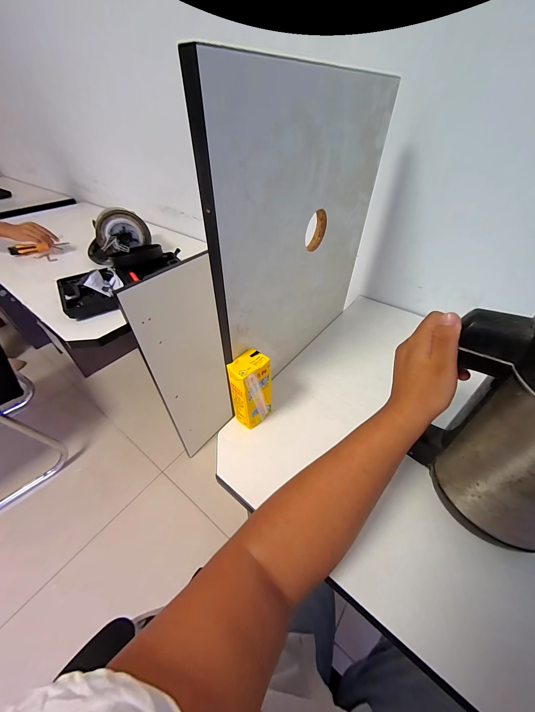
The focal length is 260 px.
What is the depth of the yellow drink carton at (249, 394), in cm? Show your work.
Opposite edges: (246, 350), (257, 425)
True size ≈ 11.9 cm
Size in the image = √((257 − 246)² + (425 − 350)²) = 76 px
Depth = focal length × true size ÷ size in the image = 260 × 11.9 ÷ 76 = 40.7 cm
